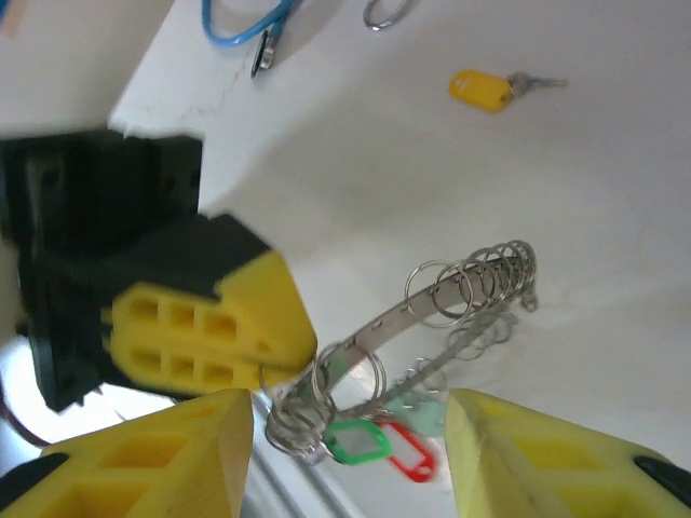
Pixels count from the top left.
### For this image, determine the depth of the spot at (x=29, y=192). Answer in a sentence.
It's 4.9 inches away.

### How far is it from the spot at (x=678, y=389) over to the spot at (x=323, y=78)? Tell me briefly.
Looks like 13.1 inches.

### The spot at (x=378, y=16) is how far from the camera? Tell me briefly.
About 13.9 inches.

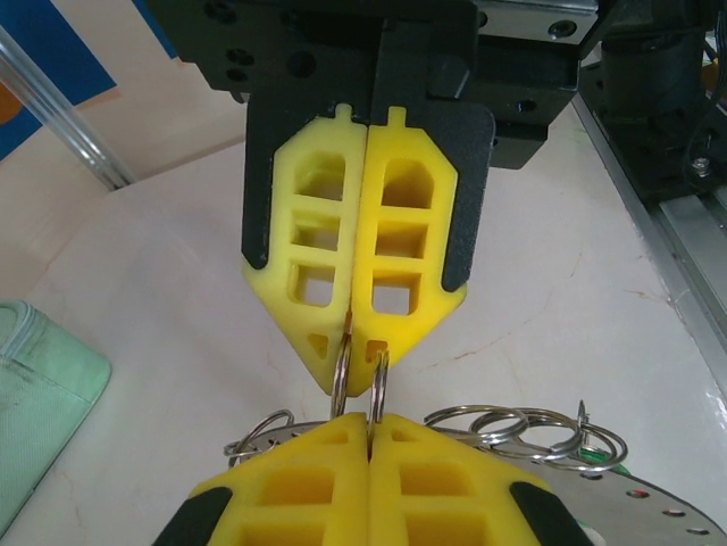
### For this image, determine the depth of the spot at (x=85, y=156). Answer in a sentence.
It's 30.4 inches away.

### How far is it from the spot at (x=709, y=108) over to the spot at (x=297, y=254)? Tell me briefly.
Looks like 13.5 inches.

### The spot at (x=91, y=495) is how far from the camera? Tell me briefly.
About 12.4 inches.

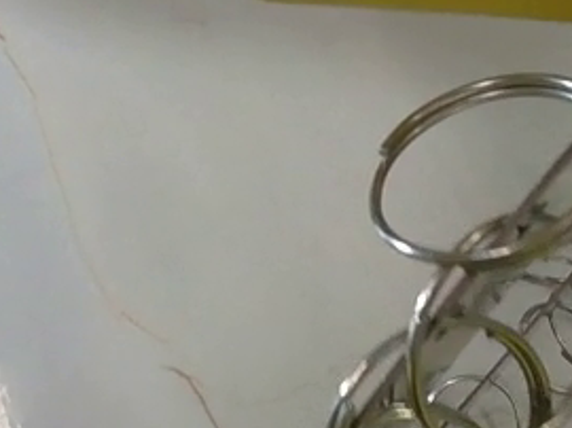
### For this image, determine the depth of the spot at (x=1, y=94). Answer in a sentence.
It's 9.8 inches away.

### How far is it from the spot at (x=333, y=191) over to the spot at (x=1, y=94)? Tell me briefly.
Looks like 4.0 inches.

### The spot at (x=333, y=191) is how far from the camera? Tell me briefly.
About 8.8 inches.

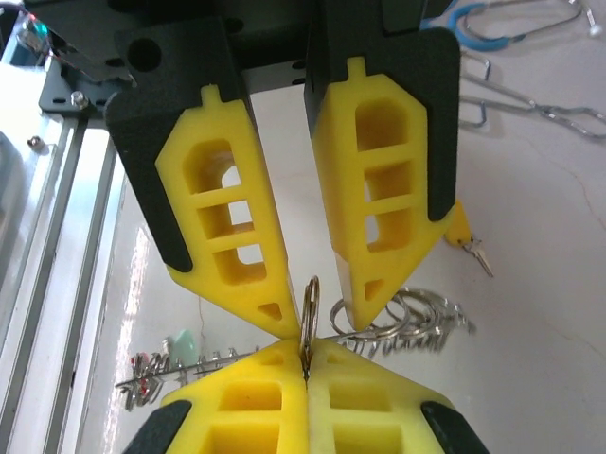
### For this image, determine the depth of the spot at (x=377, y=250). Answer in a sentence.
It's 3.5 inches away.

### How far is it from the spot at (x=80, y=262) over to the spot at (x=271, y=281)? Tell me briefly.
Looks like 9.5 inches.

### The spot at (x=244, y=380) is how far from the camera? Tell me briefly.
About 2.8 inches.

